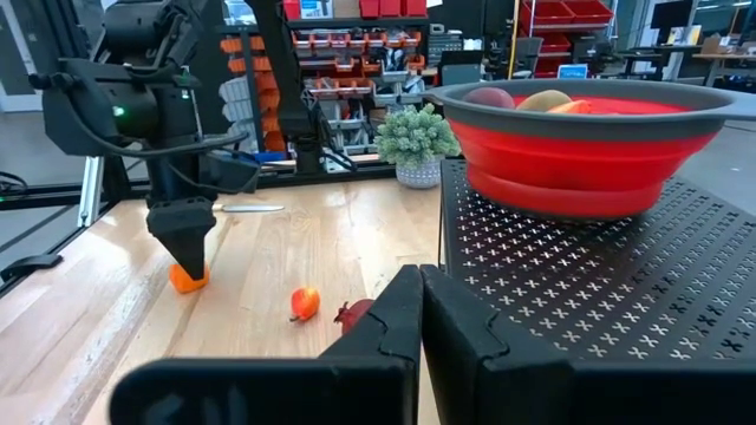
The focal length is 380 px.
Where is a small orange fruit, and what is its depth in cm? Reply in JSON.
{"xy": [305, 296], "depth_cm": 39.0}
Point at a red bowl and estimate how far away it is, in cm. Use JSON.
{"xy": [568, 165], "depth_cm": 22.8}
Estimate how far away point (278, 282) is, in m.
0.454
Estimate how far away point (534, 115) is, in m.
0.211
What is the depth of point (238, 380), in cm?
3.5
